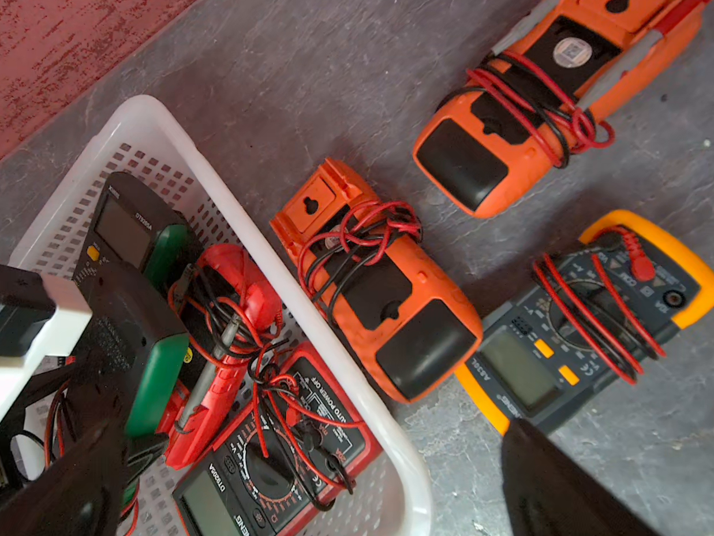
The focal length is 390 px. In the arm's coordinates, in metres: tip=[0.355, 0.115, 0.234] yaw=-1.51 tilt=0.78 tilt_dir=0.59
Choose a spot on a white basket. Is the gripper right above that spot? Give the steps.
White basket: pixel (395, 459)
Where the gripper would land: (428, 360)
Offset right in the picture ≈ -0.008 m
Offset up in the picture ≈ -0.039 m
Picture right, in the arm's axes = (cos(yaw), sin(yaw)) = (cos(-1.51), sin(-1.51)) = (0.061, -0.998)
Picture up, in the arm's axes = (-sin(yaw), cos(yaw)) = (0.998, 0.061)
Move = offset right × picture right + offset up × picture up = -0.008 × (0.061, -0.998) + (-0.039) × (0.998, 0.061) = (-0.039, 0.006) m
Goal = tip + move = (0.355, 0.115) + (-0.039, 0.006) = (0.316, 0.121) m
Length of the move = √((-0.039)² + 0.006²) = 0.039 m
Lined up (within 0.02 m)? 0.039 ≥ 0.02, so no
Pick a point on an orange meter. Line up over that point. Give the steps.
Orange meter: pixel (382, 297)
Where the gripper would land: (428, 360)
Offset right in the picture ≈ -0.028 m
Offset up in the picture ≈ 0.035 m
Picture right, in the arm's axes = (cos(yaw), sin(yaw)) = (cos(-1.51), sin(-1.51)) = (0.061, -0.998)
Picture up, in the arm's axes = (-sin(yaw), cos(yaw)) = (0.998, 0.061)
Move = offset right × picture right + offset up × picture up = -0.028 × (0.061, -0.998) + 0.035 × (0.998, 0.061) = (0.033, 0.030) m
Goal = tip + move = (0.355, 0.115) + (0.033, 0.030) = (0.388, 0.145) m
Length of the move = √(0.033² + 0.030²) = 0.045 m
Lined up to begin with (within 0.02 m)? 0.045 ≥ 0.02, so no
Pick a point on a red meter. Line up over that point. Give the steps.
Red meter: pixel (269, 472)
Where the gripper would land: (428, 360)
Offset right in the picture ≈ -0.115 m
Offset up in the picture ≈ -0.080 m
Picture right, in the arm's axes = (cos(yaw), sin(yaw)) = (cos(-1.51), sin(-1.51)) = (0.061, -0.998)
Picture up, in the arm's axes = (-sin(yaw), cos(yaw)) = (0.998, 0.061)
Move = offset right × picture right + offset up × picture up = -0.115 × (0.061, -0.998) + (-0.080) × (0.998, 0.061) = (-0.087, 0.110) m
Goal = tip + move = (0.355, 0.115) + (-0.087, 0.110) = (0.268, 0.225) m
Length of the move = √((-0.087)² + 0.110²) = 0.140 m
Lined up to begin with (within 0.02 m)? 0.140 ≥ 0.02, so no
